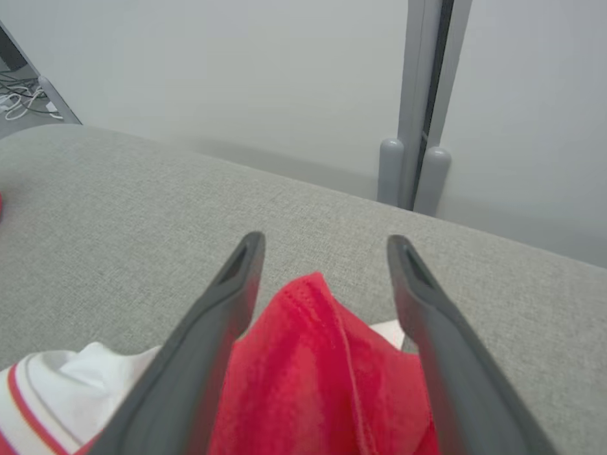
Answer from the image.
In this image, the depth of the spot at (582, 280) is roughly 19.1 cm.
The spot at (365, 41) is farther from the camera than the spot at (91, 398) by 25.9 cm.
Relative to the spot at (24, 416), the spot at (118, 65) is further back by 56.7 cm.
